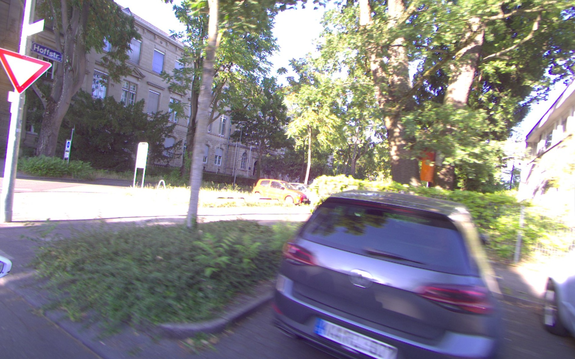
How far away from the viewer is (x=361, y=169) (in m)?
65.5

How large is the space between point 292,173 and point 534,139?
125 feet

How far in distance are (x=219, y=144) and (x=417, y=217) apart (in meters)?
48.1

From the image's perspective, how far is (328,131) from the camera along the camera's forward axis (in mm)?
21661

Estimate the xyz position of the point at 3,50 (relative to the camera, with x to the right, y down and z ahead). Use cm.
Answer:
(-535, -247, 553)

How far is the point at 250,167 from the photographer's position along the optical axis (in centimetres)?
5310

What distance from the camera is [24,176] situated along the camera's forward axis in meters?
15.7

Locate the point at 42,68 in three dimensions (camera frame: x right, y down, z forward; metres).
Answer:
(-4.93, -2.29, 5.91)

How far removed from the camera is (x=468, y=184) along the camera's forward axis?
58.8 ft

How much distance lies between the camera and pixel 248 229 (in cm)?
591

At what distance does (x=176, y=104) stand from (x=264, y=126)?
1060 cm

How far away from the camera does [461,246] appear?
196 cm

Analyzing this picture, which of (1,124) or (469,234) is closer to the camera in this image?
(469,234)

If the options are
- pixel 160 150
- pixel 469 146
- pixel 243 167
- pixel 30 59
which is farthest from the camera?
pixel 243 167

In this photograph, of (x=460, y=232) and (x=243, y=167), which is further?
(x=243, y=167)

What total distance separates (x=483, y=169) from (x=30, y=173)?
21139 millimetres

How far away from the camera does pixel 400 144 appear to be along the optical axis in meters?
10.9

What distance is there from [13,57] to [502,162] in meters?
21.2

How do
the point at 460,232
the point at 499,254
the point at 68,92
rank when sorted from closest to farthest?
the point at 460,232 < the point at 499,254 < the point at 68,92

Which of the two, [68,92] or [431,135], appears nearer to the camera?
[431,135]

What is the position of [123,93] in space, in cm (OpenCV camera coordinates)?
(-1934, -1057, 3456)

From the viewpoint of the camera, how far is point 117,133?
72.7ft

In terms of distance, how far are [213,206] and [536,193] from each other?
1670cm
